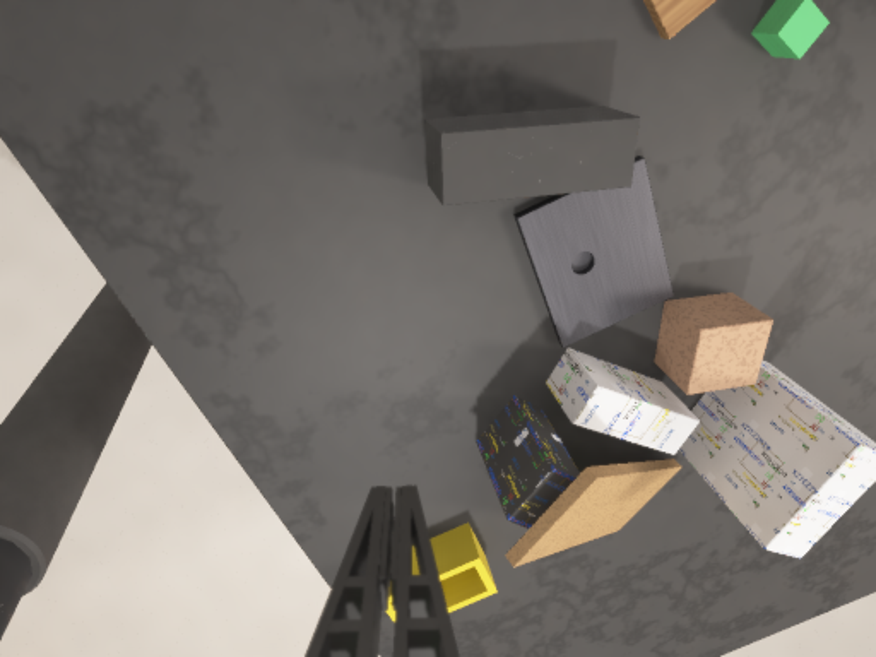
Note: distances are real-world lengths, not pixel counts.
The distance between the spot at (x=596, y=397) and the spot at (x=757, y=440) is 15 centimetres.
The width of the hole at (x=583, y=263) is 2 centimetres.
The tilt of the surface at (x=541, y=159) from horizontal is 0°.
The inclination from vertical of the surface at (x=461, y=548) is 0°.
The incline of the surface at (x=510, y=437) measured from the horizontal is 90°.
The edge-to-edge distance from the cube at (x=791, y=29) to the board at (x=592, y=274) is 10 centimetres.
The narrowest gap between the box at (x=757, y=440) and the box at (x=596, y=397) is 5 centimetres.
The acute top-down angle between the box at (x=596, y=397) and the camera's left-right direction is 26°.
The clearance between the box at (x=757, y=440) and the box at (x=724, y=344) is 2 centimetres.
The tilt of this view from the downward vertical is 31°.
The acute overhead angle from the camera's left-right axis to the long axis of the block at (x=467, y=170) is 2°.
